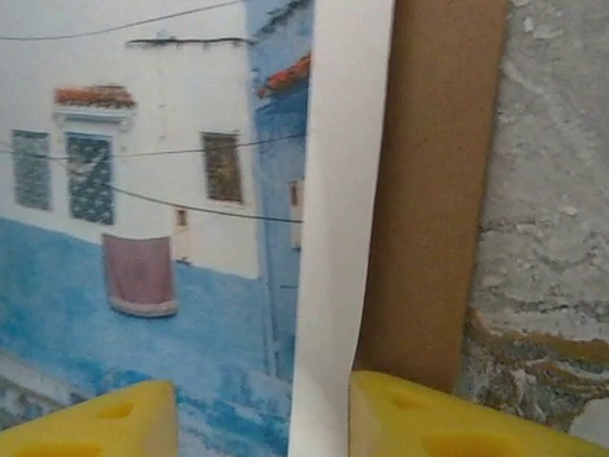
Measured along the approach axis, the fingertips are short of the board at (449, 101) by 0.016 meters.
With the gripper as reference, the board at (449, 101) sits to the right.
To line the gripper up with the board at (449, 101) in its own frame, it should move 0.029 meters to the right and 0.046 meters up.
